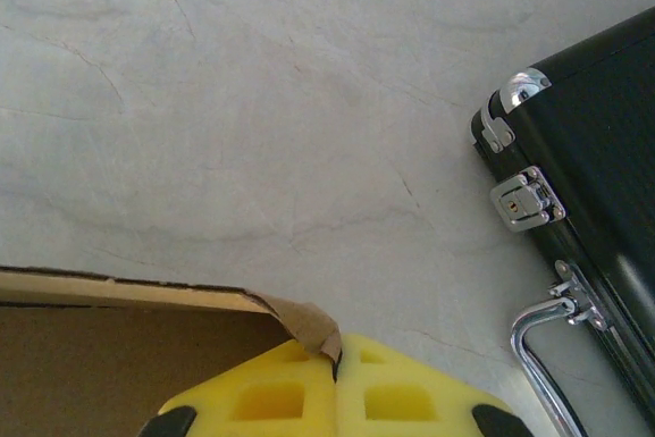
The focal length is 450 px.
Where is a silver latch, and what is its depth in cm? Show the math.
Pixel: (527, 203)
Edges: (511, 178), (540, 225)
Apparent size = √((540 - 511)² + (225 - 178)²) = 55 px
Physical size ≈ 2.5 cm
Distance = focal length × physical size / apparent size = 450 × 2.5 / 55 = 20.5 cm
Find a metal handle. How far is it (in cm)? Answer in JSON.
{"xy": [562, 308], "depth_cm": 20.4}
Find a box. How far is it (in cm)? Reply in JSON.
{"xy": [80, 354], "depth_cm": 20.7}
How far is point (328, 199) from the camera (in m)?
0.236
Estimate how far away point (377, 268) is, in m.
0.229
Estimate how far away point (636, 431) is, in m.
0.218
